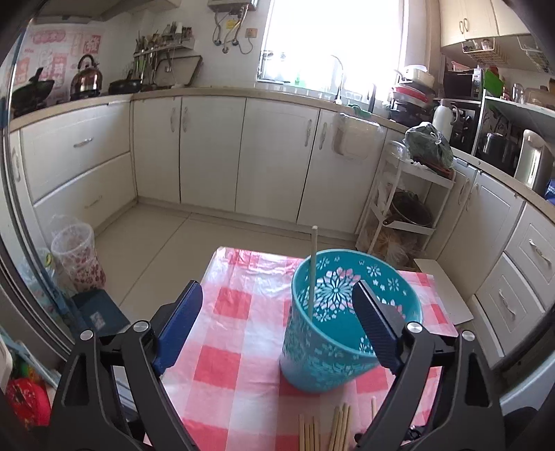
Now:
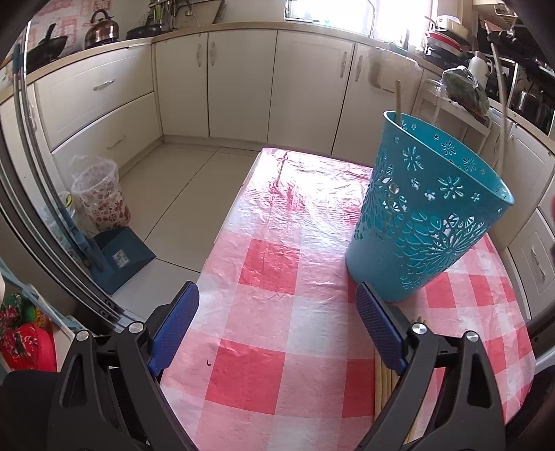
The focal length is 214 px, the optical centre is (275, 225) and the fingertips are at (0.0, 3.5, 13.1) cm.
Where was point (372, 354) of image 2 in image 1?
[297, 431]
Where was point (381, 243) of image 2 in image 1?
[295, 364]
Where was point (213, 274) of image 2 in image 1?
[174, 373]
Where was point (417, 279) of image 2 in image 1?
[330, 385]
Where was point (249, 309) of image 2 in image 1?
[201, 399]
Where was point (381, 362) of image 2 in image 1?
[303, 436]
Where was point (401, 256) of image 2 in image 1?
[310, 375]
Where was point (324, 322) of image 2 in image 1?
[258, 409]
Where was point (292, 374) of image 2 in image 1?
[234, 442]
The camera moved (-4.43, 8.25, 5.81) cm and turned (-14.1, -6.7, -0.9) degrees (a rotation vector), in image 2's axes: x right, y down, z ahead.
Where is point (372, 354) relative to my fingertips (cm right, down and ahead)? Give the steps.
Match in image 1: (297, 431)
Lens distortion: too large to triangulate
Depth ≈ 15.6 cm
Right of the camera ≈ 8.9 cm
Down from the camera ≈ 11.9 cm
Offset = (right, down, depth) - fingertips = (8.9, 11.9, 15.6) - (0.0, 3.5, 13.1) = (8.9, 8.4, 2.5) cm
Would closing now pinch that exact spot? no
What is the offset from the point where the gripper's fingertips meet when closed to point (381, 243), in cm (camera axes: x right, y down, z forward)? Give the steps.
Match in image 1: (295, 364)
Lens distortion: too large to triangulate
Depth ≈ 16.0 cm
Right of the camera ≈ 8.7 cm
Down from the camera ≈ 1.4 cm
Offset = (right, down, depth) - fingertips = (8.7, 1.4, 16.0) - (0.0, 3.5, 13.1) = (8.7, -2.1, 2.9) cm
Would closing now pinch that exact spot? no
